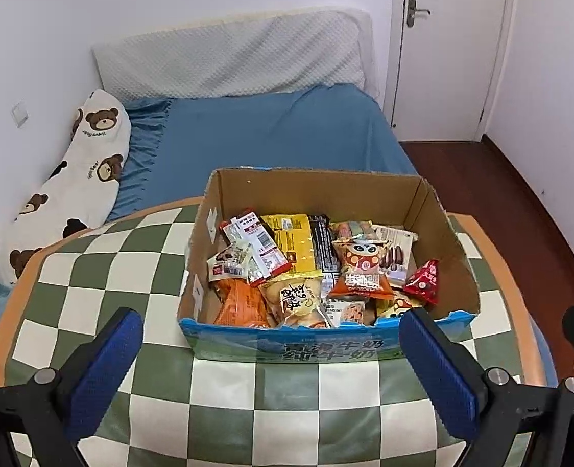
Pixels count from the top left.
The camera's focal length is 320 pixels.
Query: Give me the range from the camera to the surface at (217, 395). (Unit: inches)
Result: 13.4 inches
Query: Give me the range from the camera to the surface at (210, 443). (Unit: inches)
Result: 12.2 inches
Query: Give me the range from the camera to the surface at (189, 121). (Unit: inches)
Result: 55.2 inches
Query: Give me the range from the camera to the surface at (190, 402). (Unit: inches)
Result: 13.1 inches
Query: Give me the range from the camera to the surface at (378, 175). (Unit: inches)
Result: 18.1 inches
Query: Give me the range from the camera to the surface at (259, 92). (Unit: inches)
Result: 62.1 inches
